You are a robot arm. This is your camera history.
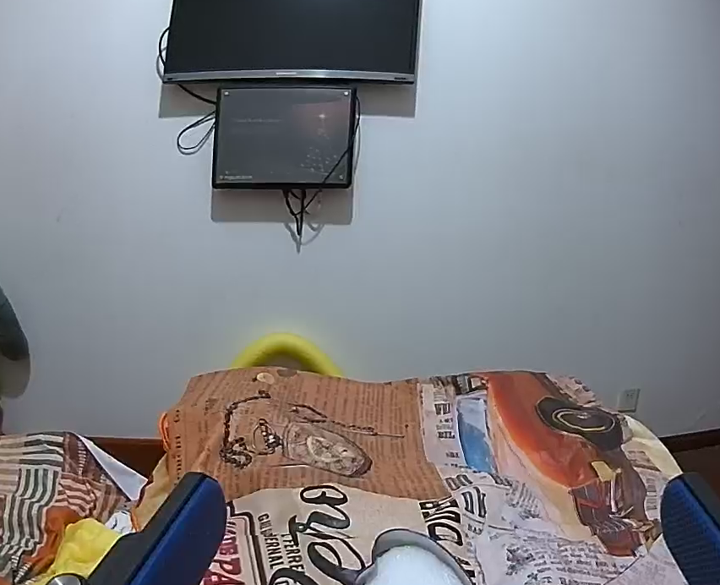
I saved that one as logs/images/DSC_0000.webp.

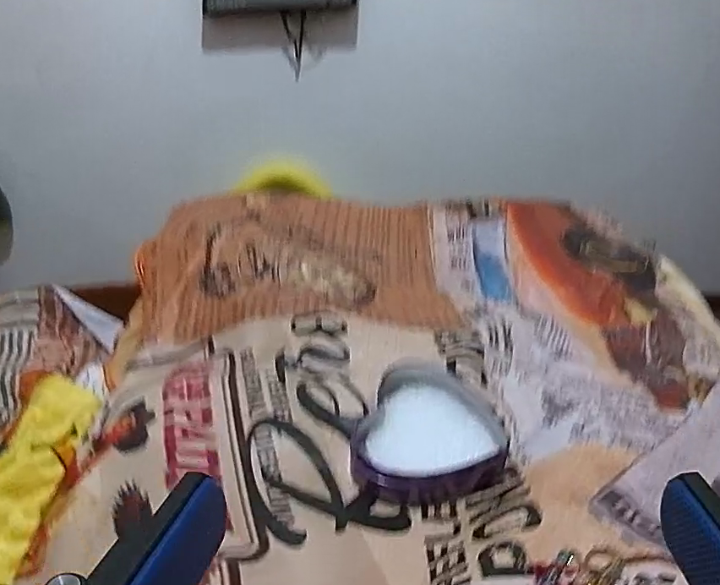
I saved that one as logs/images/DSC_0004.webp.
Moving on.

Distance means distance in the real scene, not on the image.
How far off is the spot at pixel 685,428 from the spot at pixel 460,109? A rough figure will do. About 1.2 meters
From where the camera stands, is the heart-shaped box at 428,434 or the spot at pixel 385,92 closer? The heart-shaped box at 428,434
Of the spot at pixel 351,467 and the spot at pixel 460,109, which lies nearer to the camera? The spot at pixel 351,467
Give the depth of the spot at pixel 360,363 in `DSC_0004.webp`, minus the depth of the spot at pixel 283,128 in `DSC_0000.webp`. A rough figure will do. -0.9 meters
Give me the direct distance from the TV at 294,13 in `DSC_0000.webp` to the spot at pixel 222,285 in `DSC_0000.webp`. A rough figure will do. About 0.8 meters
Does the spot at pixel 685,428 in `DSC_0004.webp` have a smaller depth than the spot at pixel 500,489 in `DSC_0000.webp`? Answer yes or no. Yes
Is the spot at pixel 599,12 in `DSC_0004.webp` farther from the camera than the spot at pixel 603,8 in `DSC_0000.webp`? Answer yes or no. No
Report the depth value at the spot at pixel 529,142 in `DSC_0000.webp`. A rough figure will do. About 1.5 meters
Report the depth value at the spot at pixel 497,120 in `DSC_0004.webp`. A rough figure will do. About 1.4 meters
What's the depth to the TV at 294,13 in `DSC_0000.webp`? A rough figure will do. About 1.3 meters
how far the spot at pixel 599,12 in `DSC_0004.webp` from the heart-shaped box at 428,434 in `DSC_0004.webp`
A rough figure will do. About 1.5 meters
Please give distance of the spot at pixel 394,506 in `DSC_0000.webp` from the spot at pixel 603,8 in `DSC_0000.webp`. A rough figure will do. About 1.7 meters
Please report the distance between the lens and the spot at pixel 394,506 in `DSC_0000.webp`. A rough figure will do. About 0.5 meters
